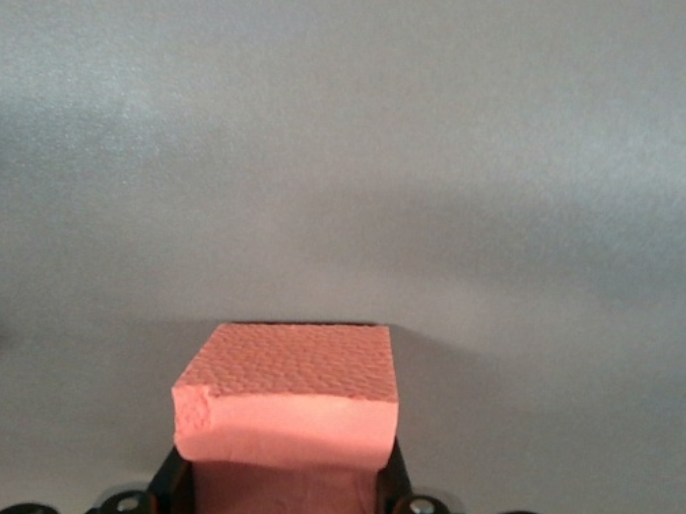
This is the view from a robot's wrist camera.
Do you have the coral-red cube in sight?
yes
